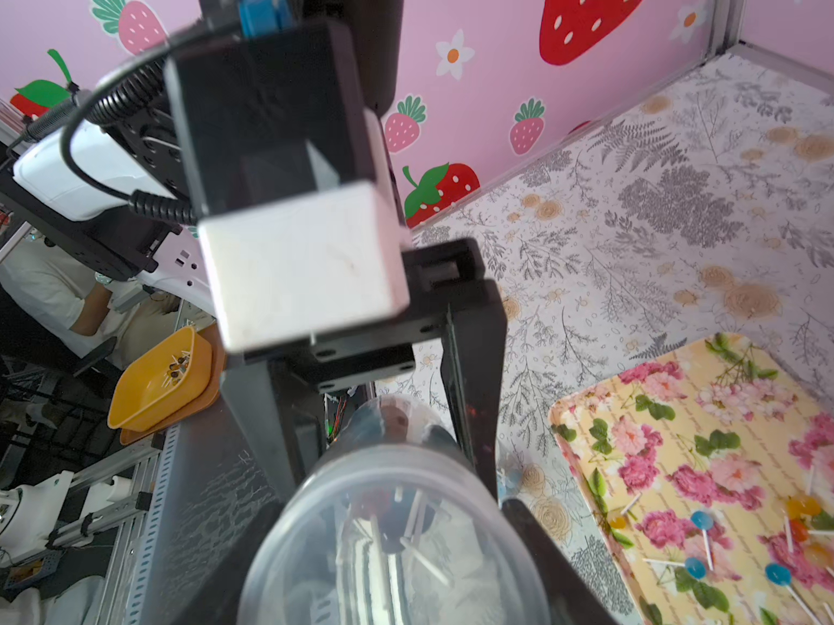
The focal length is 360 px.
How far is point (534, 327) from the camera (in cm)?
51.1
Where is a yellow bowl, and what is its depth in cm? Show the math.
Pixel: (159, 400)
Endpoints: (107, 419), (210, 347)
Size in the image = √((210 − 107)² + (419 − 347)²) = 126 px
True size ≈ 26.4 cm
Depth = focal length × true size ÷ size in the image = 360 × 26.4 ÷ 126 = 75.4 cm
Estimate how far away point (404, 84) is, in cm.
60.0
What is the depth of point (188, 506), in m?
0.655
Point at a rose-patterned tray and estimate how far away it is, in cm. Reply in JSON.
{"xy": [700, 431], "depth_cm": 36.4}
